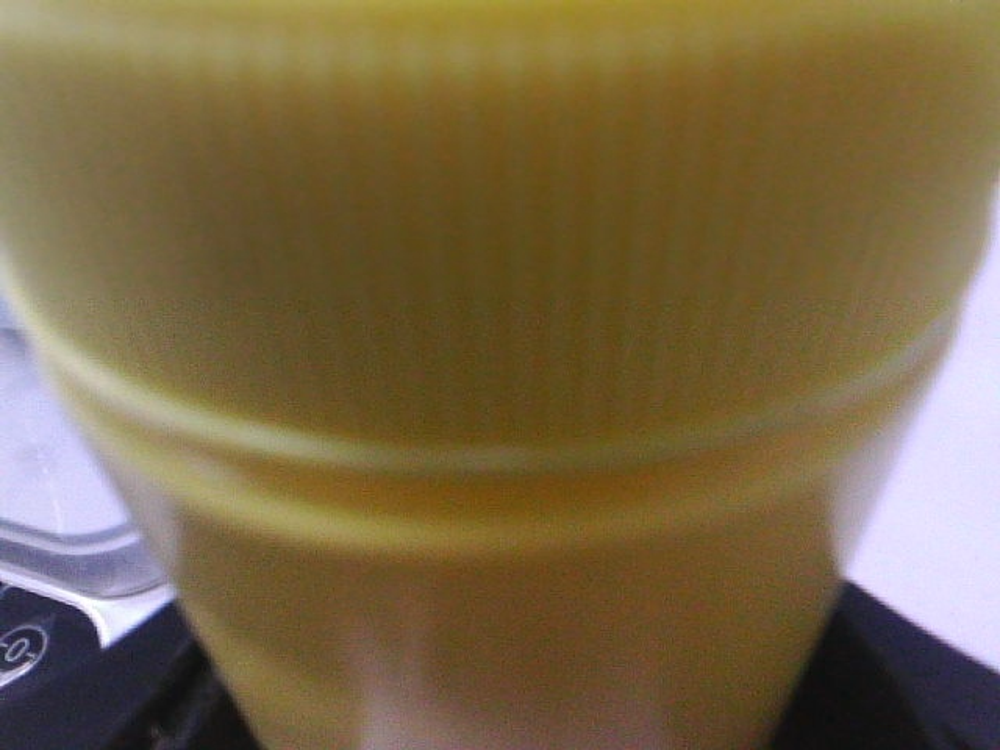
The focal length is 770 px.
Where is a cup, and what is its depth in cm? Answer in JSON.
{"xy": [491, 342], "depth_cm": 15.4}
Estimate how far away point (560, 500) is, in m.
0.153
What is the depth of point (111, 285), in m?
0.165
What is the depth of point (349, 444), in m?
0.160
